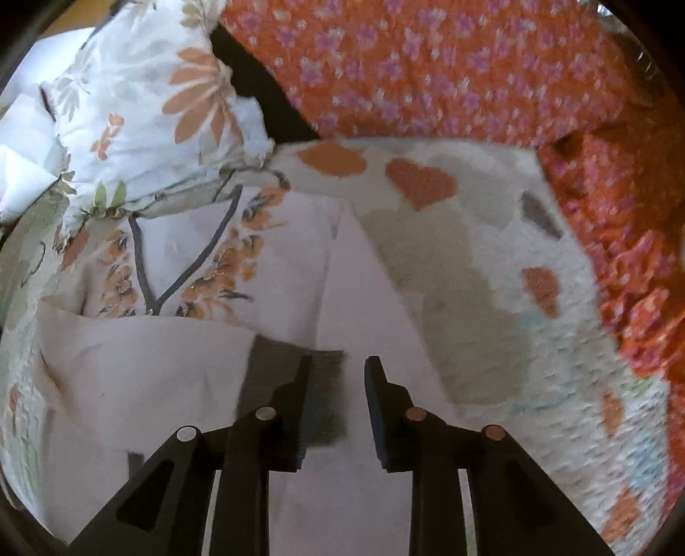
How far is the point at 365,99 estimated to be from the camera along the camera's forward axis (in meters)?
0.309

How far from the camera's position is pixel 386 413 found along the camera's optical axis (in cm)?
8.1

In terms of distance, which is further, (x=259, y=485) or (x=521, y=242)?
(x=521, y=242)

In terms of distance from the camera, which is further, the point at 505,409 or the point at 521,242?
the point at 521,242

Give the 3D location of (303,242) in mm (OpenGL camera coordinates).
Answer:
(-31, 46, -231)

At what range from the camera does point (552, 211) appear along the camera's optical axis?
10.28 inches

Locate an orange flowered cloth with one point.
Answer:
[450,69]

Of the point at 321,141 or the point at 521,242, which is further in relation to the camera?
the point at 321,141

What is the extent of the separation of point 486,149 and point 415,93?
14.2 cm

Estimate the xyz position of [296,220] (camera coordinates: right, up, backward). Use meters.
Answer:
(-0.041, 0.072, -0.246)

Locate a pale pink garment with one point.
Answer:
(171, 355)

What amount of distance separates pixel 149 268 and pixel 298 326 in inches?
7.76

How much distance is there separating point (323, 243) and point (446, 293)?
0.116 m

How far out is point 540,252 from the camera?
0.230m

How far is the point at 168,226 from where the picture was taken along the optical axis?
267 millimetres

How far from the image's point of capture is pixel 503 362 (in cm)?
18.3

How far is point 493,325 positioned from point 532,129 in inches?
15.08

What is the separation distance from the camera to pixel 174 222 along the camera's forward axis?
10.56 inches

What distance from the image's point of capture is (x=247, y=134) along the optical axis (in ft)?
1.011
